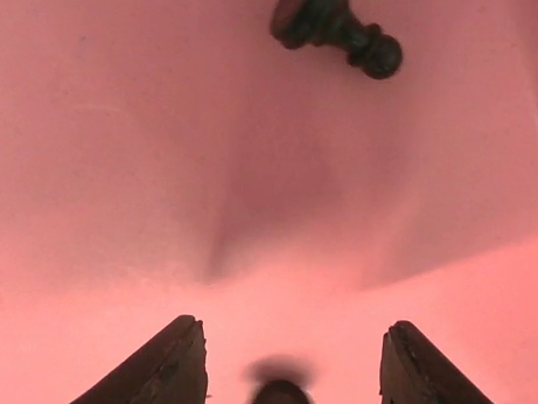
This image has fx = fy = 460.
[INFO] fingertip distance (the pawn at (312,12)): 6.5 centimetres
[INFO] the pink tray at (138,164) left-right relation to gripper: Left
[INFO] axial distance tip to the pink tray: 1.8 centimetres
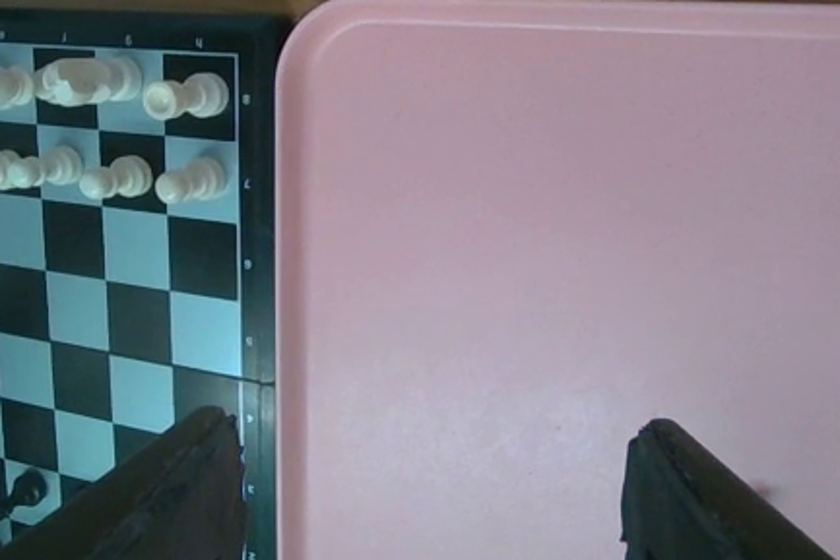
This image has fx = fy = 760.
[INFO] fingertip distance (the square chessboard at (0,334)): 31.5 centimetres
[INFO] the pink tray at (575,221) left-right relation to gripper: Right
[INFO] axial distance tip to the pawn at (200,183): 18.1 centimetres
